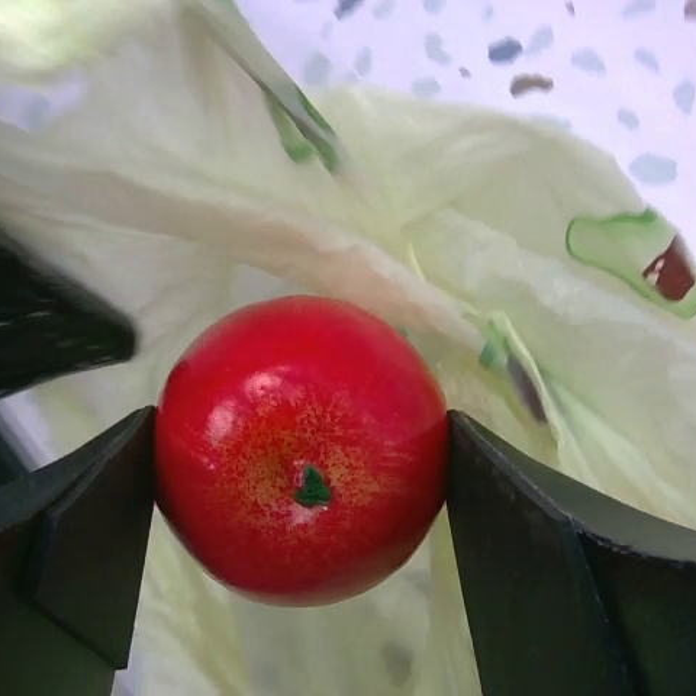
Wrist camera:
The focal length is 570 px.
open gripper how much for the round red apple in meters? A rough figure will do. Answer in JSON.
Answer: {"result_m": 0.06}
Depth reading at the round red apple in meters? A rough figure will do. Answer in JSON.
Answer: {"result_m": 0.12}
